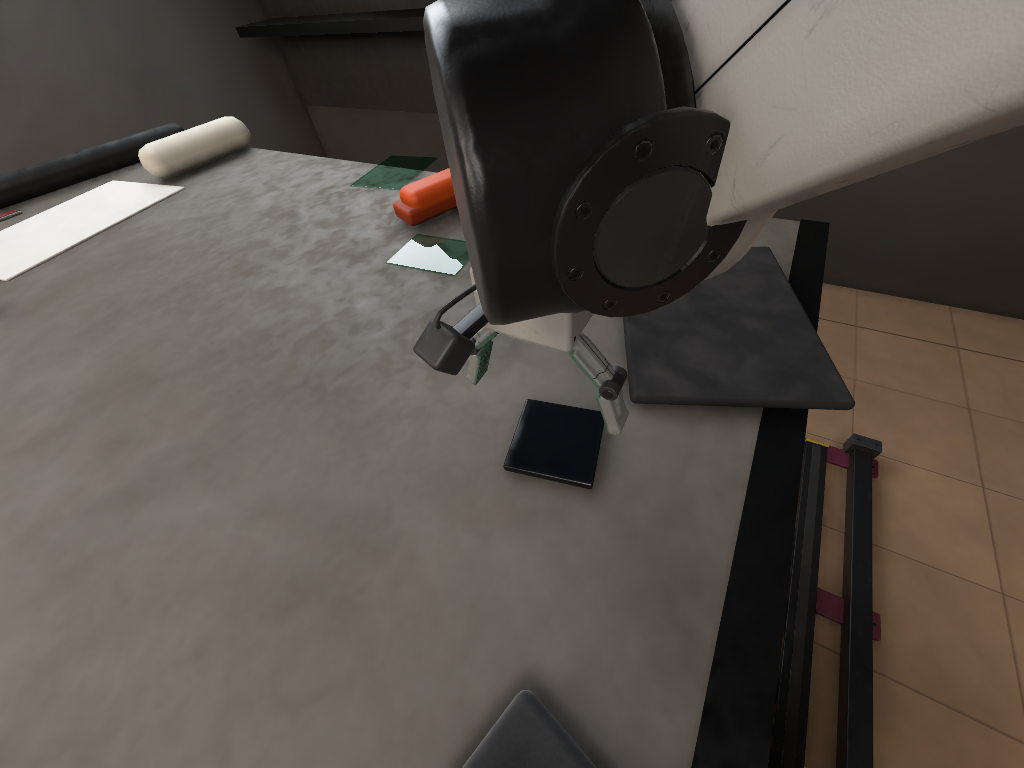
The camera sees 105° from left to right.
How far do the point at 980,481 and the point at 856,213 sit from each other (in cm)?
98.7

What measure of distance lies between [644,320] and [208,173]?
4.133 feet

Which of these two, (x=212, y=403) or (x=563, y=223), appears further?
(x=212, y=403)

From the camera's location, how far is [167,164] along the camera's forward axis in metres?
1.041

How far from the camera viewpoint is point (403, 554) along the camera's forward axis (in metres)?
0.356

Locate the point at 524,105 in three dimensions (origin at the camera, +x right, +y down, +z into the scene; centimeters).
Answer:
(0.3, -6.2, 8.8)

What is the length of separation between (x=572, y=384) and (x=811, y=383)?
0.248 meters

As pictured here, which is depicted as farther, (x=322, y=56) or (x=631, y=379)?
(x=322, y=56)

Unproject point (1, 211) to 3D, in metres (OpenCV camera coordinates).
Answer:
(-1.354, -0.458, 1.049)

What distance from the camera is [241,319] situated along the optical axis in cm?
61.9

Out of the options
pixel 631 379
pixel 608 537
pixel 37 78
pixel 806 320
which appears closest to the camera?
pixel 608 537

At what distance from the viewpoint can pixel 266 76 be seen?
218.8 cm

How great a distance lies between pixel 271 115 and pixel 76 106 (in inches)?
33.74

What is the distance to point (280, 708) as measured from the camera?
291 mm

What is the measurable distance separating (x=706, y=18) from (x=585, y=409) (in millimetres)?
361

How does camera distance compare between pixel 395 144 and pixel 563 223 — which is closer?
pixel 563 223

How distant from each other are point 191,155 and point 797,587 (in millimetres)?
1918

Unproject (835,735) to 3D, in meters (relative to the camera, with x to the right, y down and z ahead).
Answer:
(0.654, 0.711, 0.799)

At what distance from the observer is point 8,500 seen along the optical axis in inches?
17.22

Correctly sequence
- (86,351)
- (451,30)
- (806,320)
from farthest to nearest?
1. (86,351)
2. (806,320)
3. (451,30)

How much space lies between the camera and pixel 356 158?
251.5 centimetres

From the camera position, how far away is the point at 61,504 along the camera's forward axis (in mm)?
427

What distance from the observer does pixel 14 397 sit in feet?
1.805
